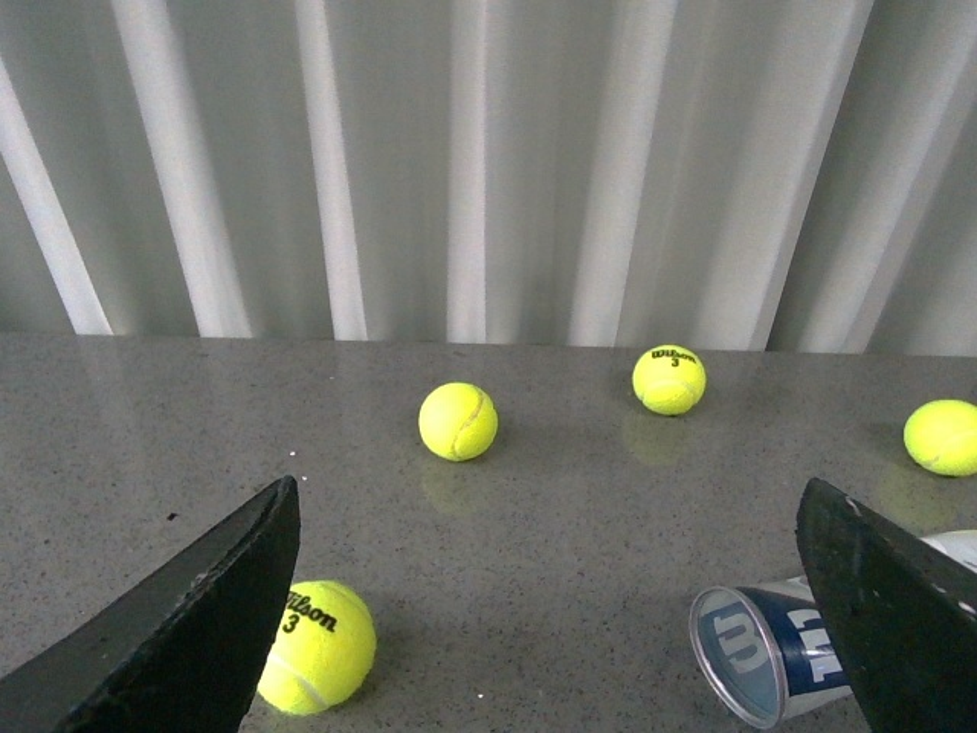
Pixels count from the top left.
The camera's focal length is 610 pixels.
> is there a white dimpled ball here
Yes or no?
no
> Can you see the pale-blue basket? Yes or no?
no
> Point to a ball.
x=327, y=649
